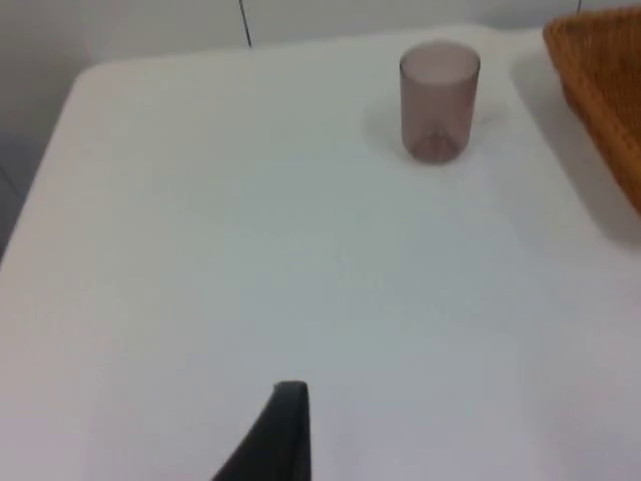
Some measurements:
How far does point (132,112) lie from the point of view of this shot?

Estimated at 0.683 m.

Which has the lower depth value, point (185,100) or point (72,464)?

Point (72,464), it seems.

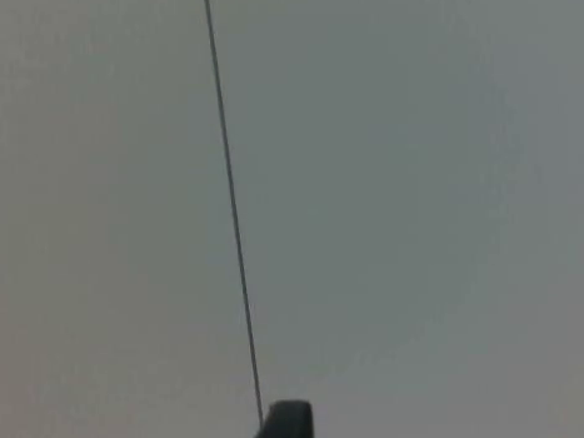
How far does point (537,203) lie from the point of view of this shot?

Estimated at 0.628 m.

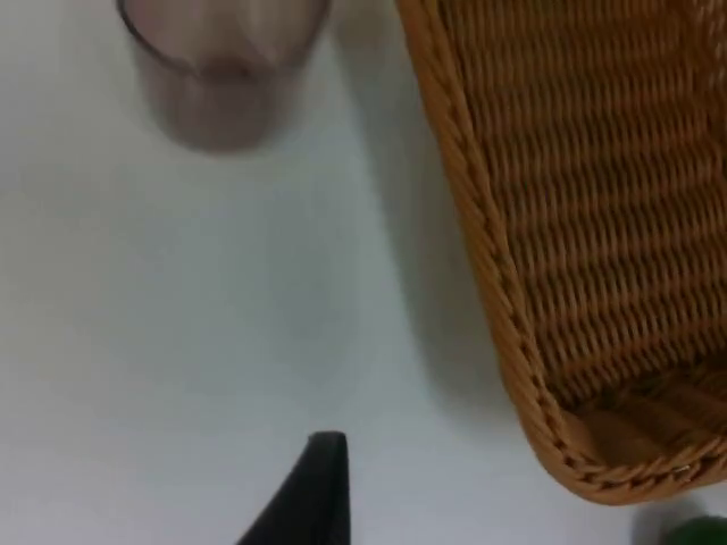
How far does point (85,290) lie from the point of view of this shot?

Estimated at 0.269 m.

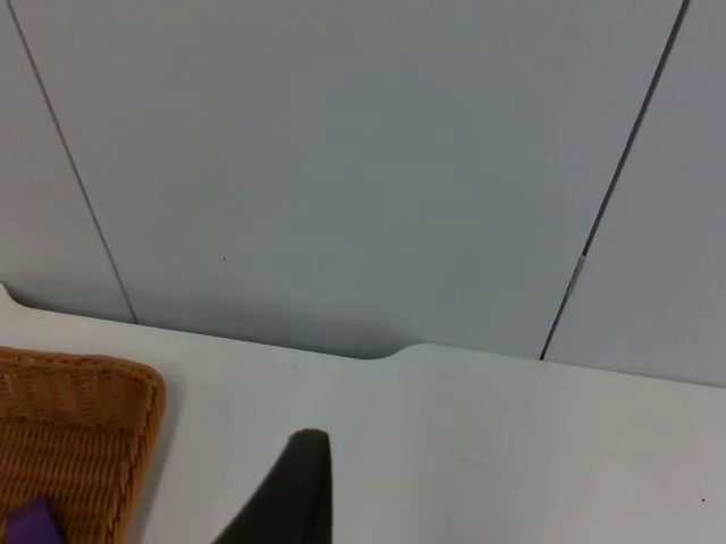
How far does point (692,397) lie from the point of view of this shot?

Estimated at 0.607 m.

